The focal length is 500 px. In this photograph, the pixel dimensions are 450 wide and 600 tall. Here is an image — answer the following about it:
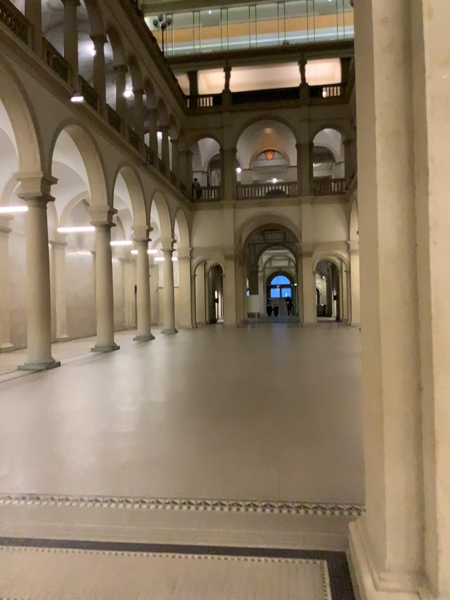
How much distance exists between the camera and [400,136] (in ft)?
7.44

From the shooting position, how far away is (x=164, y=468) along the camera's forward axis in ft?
15.0

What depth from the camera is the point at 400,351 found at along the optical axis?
91.3 inches

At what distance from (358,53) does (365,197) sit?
84cm

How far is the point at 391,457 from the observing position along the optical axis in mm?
2324

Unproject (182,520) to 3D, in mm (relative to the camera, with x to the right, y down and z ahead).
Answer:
(-294, 1620, 3559)

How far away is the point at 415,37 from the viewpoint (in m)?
2.14

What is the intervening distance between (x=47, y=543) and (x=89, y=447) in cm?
176

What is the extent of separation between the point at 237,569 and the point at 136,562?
613 millimetres

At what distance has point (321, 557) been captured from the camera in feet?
9.84

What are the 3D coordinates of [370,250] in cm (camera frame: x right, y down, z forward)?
(71, -21, 242)

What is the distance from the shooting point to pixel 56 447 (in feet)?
16.3

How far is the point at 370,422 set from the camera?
2.47m

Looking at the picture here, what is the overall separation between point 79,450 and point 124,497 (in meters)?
1.14

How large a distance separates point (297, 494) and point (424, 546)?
186cm

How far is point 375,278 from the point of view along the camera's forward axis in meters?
2.42

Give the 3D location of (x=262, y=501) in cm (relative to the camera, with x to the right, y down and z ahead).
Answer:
(30, 160, 384)
